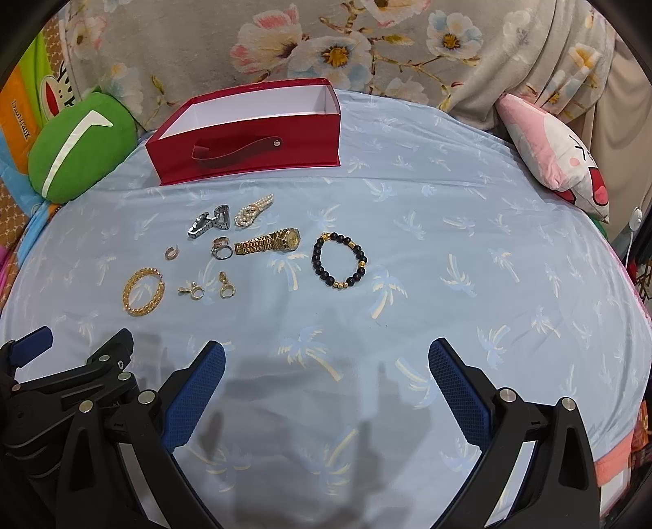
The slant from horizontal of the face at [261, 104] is 85°.
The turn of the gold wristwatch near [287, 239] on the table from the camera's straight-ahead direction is 86°.
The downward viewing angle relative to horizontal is 50°.
